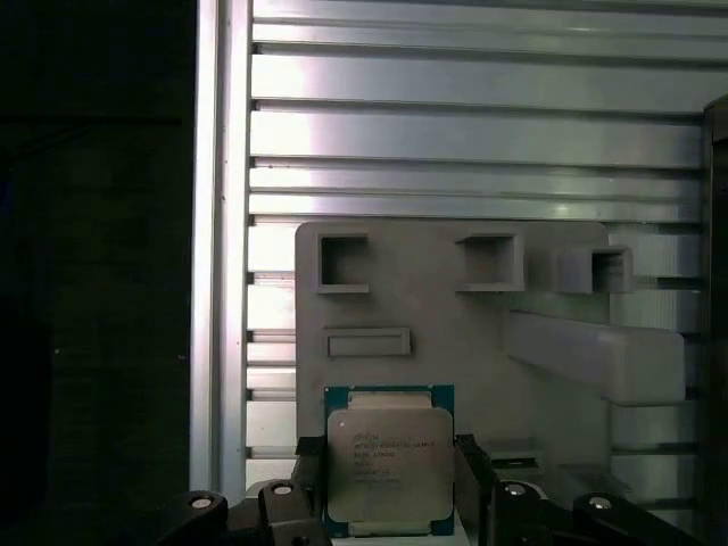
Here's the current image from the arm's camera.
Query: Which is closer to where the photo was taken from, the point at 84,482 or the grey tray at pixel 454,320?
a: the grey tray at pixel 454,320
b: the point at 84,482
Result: a
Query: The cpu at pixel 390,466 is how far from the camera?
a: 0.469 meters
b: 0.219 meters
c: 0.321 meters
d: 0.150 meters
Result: d
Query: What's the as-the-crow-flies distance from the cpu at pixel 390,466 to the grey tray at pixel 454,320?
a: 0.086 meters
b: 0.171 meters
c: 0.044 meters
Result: b
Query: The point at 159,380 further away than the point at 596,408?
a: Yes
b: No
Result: a
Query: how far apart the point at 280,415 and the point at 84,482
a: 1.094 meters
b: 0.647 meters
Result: a
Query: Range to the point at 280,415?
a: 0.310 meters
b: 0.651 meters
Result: a
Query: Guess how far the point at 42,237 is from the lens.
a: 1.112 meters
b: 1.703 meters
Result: a
